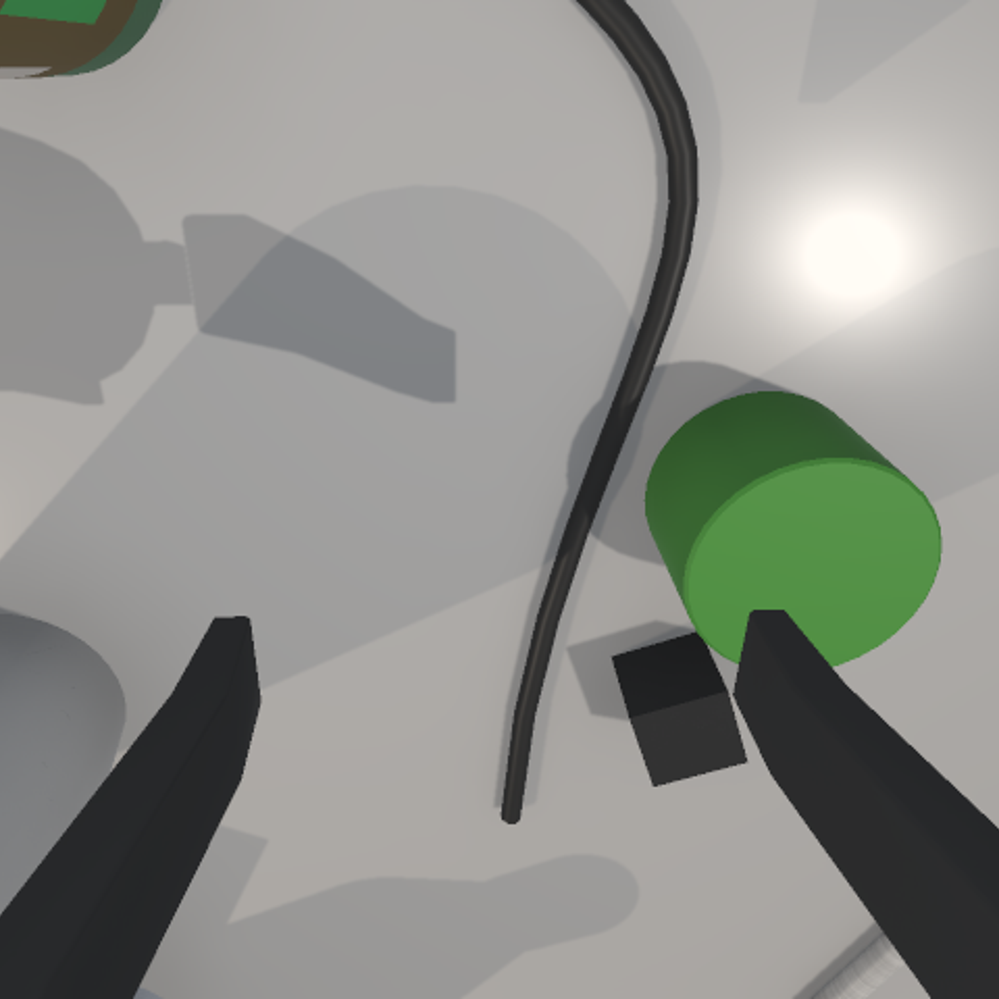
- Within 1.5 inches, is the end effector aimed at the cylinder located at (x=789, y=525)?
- Nope.
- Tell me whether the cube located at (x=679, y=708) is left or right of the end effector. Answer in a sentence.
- In the photo, the cube located at (x=679, y=708) is found to the right of the gripper.
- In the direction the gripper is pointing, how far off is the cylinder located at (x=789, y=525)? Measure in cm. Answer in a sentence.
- The cylinder located at (x=789, y=525) lies ahead of the gripper tips, along the gripper axis, by 4.8 centimeters.
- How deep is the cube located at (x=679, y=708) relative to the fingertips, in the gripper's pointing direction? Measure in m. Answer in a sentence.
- Depth-wise, along the approach, the cube located at (x=679, y=708) lies in front of the fingers by 0.061 meters.
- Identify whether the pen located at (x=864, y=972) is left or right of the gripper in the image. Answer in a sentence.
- From the hand's current position, the pen located at (x=864, y=972) is to the right.
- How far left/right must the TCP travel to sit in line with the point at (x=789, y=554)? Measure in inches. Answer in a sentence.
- The horizontal offset in the image from the tool tip to the point at (x=789, y=554) is 2.5 inches right.
